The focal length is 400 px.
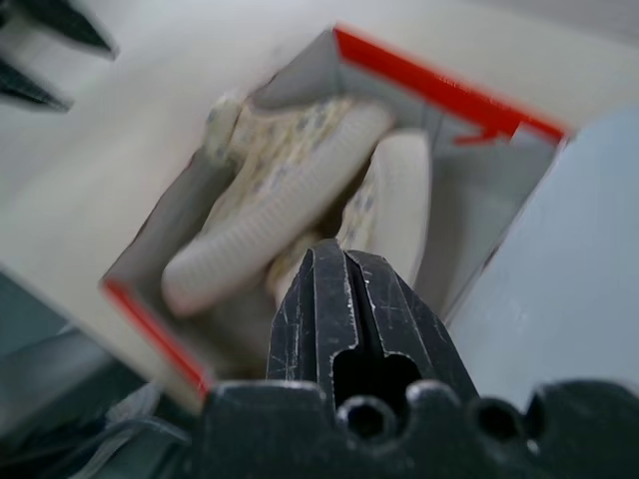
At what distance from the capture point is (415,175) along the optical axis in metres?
0.194

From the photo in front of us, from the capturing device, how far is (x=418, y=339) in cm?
6.3

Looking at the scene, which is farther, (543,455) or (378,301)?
(378,301)

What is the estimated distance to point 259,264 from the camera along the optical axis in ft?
0.669

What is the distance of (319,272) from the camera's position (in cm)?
7.4

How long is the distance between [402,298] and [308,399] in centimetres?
2.6

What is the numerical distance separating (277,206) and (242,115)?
6.5 cm

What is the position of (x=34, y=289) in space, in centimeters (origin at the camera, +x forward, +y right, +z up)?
(29.5, -21.7, -3.9)

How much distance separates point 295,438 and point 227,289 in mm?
159

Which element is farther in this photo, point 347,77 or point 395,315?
point 347,77

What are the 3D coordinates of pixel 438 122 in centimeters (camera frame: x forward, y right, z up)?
(23.2, 7.1, 6.9)

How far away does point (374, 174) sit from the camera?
7.87 inches

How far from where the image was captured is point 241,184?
0.226m

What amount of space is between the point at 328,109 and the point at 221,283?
0.379 feet

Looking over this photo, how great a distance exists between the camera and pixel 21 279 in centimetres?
29.8

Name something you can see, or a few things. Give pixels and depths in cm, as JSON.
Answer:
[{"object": "shoes", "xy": [290, 190], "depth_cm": 20.6}]

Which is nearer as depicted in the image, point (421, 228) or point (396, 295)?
point (396, 295)

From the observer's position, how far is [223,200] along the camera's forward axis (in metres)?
0.225
